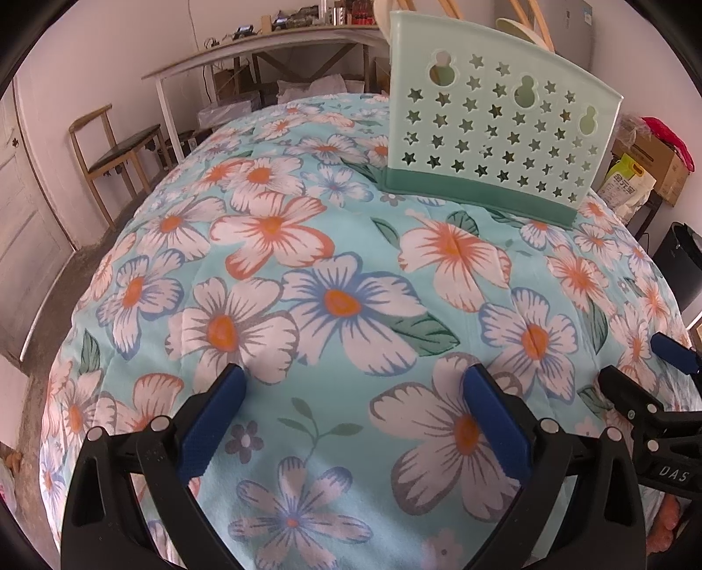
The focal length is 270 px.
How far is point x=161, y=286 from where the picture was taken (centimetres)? 12.2
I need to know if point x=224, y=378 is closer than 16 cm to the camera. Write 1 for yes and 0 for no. 1
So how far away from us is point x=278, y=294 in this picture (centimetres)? 12.4
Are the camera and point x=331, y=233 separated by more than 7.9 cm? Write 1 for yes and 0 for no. 1
